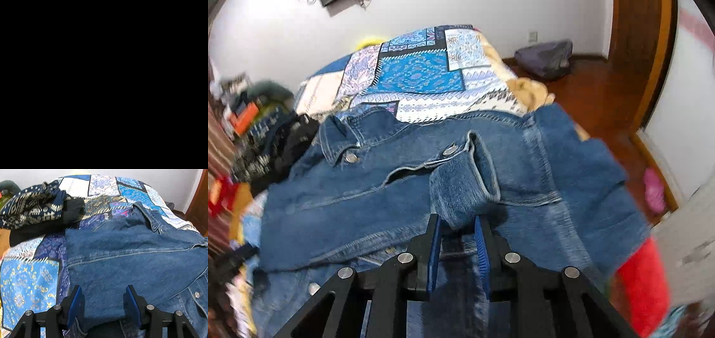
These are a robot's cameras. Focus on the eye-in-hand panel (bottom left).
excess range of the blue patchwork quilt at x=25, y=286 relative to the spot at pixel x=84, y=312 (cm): 4.4
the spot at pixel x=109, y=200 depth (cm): 34.7
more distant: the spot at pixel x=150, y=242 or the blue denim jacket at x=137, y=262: spot at pixel x=150, y=242
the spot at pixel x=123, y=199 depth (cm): 35.8
